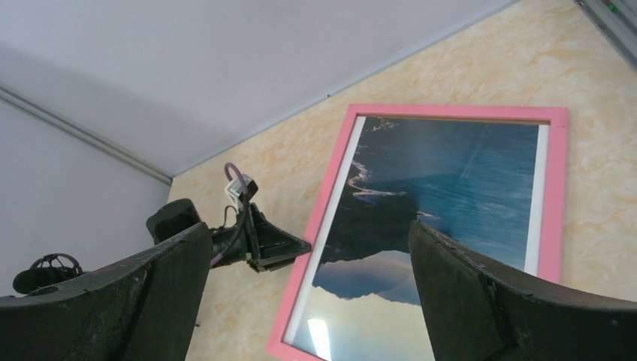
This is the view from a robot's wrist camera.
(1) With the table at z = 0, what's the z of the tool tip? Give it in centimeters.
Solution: 36.1
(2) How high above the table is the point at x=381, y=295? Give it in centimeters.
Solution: 0.0
